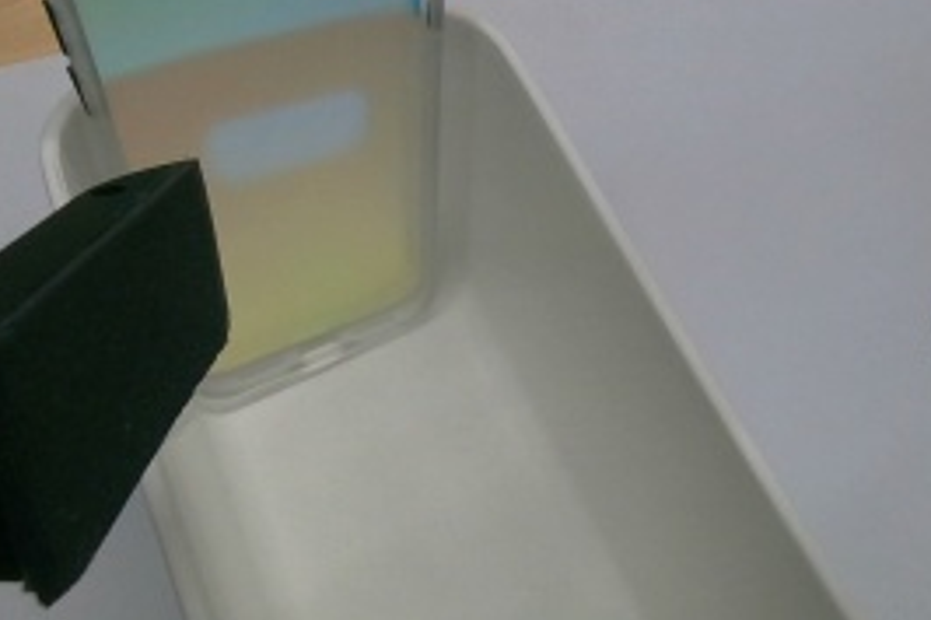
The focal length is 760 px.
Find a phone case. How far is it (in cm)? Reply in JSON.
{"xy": [257, 103], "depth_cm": 17.3}
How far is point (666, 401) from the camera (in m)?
0.157
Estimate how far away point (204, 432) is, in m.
0.208
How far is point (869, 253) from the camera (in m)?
0.285
